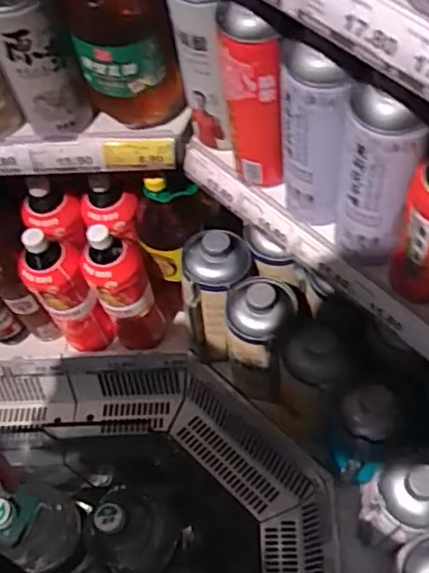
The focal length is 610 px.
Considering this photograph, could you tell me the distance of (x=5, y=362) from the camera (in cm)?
112.4

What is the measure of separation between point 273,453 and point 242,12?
73.0 centimetres

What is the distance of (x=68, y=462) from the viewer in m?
1.113

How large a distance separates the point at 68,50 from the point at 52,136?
0.108m

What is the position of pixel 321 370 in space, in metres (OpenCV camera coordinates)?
(0.147, 0.115, 0.829)

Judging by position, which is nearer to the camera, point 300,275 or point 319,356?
point 319,356

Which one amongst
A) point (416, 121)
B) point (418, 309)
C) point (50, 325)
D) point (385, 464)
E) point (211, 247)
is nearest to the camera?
point (416, 121)

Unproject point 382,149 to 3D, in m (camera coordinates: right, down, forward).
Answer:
(0.149, -0.120, 0.545)

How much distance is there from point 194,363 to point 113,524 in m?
0.307

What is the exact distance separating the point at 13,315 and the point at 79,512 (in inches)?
18.78

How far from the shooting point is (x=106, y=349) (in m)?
1.126

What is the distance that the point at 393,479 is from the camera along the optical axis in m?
0.743

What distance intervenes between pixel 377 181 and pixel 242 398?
57.7 cm

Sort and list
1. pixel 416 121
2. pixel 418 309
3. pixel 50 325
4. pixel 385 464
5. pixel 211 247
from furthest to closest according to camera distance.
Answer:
pixel 50 325
pixel 211 247
pixel 385 464
pixel 418 309
pixel 416 121

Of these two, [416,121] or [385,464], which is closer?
[416,121]

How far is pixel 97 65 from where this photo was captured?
0.743 m

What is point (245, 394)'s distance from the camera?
1.054 m

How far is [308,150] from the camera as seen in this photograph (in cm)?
63.4

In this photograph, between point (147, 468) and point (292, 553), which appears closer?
point (292, 553)

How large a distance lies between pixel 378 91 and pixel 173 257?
0.511 m

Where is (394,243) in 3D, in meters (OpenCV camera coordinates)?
(0.198, -0.047, 0.670)

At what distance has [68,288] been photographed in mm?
955

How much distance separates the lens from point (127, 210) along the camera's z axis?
989 millimetres
